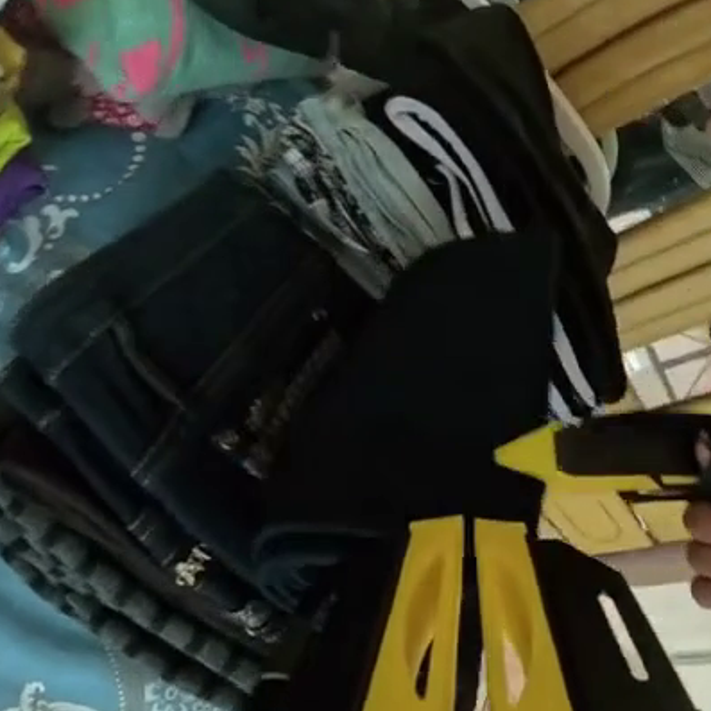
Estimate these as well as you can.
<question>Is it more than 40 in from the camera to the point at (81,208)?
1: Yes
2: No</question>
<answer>2: No</answer>
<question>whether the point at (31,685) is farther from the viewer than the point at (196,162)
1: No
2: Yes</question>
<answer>1: No</answer>
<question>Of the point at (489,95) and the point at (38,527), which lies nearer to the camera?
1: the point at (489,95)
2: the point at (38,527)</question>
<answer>2: the point at (38,527)</answer>
